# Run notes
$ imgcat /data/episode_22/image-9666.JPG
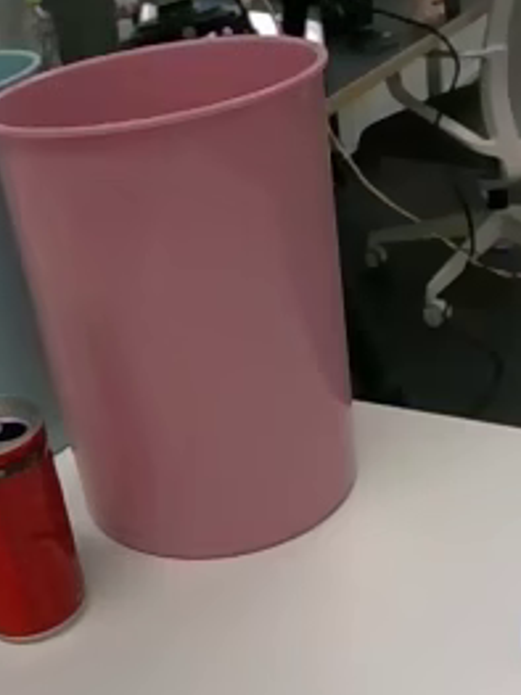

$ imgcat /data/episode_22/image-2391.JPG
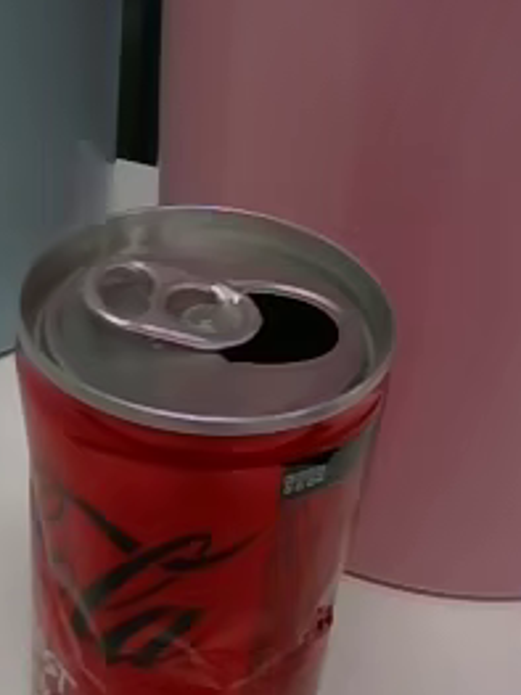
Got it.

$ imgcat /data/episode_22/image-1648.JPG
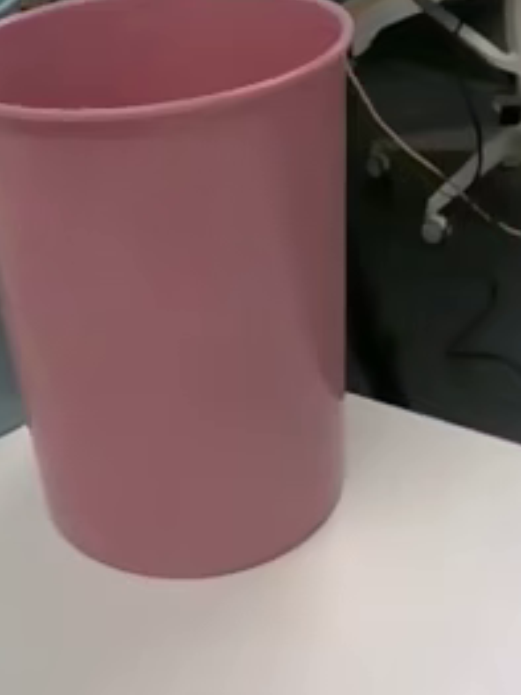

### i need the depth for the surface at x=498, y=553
18.6 in

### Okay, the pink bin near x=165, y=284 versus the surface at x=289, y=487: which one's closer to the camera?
The pink bin near x=165, y=284

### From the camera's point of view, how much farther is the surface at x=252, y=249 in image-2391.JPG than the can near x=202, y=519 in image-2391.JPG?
1.1 in

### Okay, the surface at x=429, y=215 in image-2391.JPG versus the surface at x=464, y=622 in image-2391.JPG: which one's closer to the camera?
The surface at x=429, y=215 in image-2391.JPG

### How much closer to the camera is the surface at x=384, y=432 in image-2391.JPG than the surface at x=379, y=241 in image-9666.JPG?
108.6 in

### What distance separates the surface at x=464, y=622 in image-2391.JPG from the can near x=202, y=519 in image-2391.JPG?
4.8 in

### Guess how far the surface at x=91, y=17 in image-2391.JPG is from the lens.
10.5 in

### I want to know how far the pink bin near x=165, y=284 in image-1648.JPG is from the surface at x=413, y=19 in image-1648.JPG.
87.3 in

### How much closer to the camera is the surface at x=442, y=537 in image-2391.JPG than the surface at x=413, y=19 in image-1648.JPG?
86.8 in

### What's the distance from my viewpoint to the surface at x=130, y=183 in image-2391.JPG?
15.5 in

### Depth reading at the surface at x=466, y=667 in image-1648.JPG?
16.6 in

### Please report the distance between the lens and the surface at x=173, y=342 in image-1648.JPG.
15.4 in

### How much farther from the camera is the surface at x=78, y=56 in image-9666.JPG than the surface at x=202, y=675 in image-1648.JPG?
67.7 in

